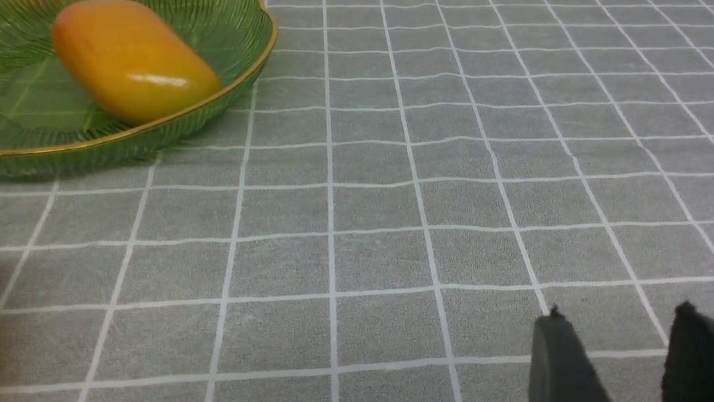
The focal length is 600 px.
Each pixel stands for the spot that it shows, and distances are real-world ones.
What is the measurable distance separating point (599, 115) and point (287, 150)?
214mm

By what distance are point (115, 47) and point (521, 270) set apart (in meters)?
0.258

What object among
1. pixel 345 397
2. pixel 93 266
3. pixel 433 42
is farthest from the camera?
pixel 433 42

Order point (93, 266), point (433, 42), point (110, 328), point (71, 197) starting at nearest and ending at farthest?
point (110, 328), point (93, 266), point (71, 197), point (433, 42)

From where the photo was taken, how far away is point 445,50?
47.9cm

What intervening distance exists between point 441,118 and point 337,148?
7.7 cm

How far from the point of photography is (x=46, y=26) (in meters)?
0.464

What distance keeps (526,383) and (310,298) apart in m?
0.106

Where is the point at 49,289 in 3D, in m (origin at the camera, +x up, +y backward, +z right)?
(-0.042, -0.290, -0.144)

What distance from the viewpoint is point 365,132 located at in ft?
1.278

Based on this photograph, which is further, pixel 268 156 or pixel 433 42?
pixel 433 42

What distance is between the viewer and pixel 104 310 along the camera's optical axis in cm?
28.1

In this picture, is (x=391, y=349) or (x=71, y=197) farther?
(x=71, y=197)

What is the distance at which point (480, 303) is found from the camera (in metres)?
0.282

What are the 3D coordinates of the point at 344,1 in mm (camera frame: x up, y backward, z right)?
(181, -550, -11)

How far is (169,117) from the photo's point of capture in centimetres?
33.1

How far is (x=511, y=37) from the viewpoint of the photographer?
49.7 cm

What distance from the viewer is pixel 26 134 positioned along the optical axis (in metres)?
0.376

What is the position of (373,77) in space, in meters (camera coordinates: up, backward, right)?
(0.091, -0.446, 0.012)

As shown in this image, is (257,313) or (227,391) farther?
(257,313)

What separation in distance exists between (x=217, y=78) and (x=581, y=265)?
243mm

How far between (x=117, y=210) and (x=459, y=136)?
208 millimetres

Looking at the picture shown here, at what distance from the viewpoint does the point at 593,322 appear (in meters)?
0.273
